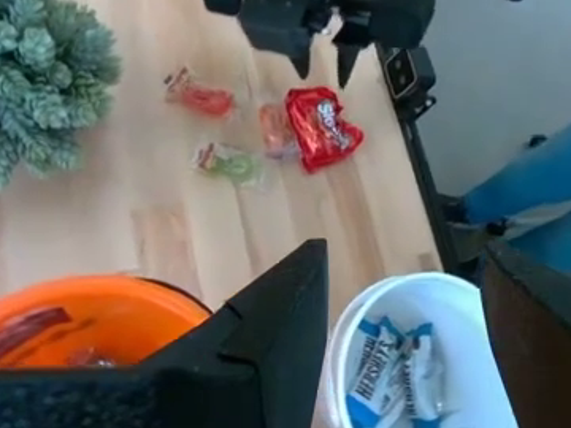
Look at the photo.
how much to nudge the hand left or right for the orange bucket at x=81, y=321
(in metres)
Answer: 0.180 metres to the left.
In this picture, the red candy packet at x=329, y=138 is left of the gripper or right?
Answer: Left.
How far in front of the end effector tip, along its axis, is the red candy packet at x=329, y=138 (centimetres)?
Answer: Around 37.7 centimetres.
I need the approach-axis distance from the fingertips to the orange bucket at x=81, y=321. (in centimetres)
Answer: Around 16.4 centimetres.
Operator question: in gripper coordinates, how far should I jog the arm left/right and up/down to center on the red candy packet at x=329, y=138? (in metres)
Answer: 0.041 metres to the left; 0.082 metres down.
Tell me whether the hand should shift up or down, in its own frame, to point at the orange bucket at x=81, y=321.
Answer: Down.
